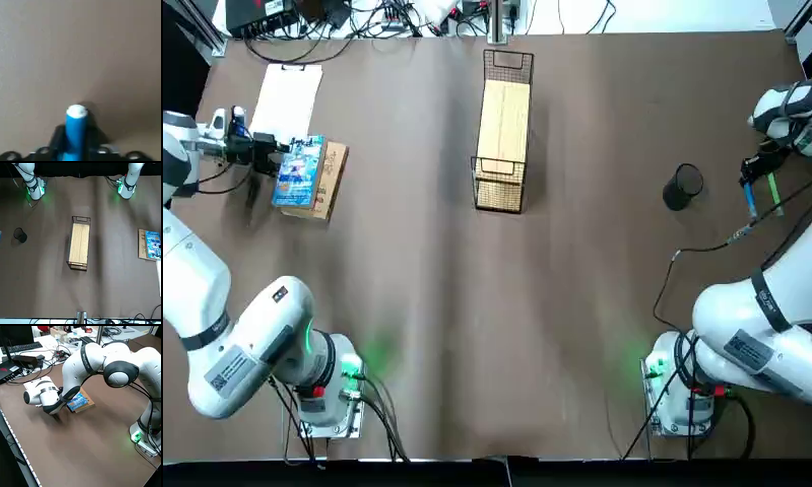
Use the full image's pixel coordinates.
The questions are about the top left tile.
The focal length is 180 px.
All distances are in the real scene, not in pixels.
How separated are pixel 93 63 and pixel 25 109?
0.068 metres

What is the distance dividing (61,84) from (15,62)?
3.9cm

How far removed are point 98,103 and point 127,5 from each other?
7.7cm

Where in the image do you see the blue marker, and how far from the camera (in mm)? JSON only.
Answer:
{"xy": [74, 138], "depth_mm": 139}

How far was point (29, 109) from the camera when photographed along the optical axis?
0.154 meters

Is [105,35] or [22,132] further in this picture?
[22,132]

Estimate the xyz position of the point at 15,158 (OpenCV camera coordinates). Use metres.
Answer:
(-0.036, 0.044, 0.106)

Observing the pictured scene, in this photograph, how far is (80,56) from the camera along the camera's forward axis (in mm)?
139

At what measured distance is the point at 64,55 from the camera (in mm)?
139

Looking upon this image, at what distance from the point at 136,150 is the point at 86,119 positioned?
0.189ft

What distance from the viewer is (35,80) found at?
146 mm

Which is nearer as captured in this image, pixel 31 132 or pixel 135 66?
pixel 135 66

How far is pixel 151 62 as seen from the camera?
0.447 ft

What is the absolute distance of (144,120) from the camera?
0.493ft

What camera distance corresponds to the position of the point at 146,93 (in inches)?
5.65

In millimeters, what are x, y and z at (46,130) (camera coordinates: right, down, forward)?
(-29, 42, 159)

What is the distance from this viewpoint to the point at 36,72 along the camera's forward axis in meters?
0.145
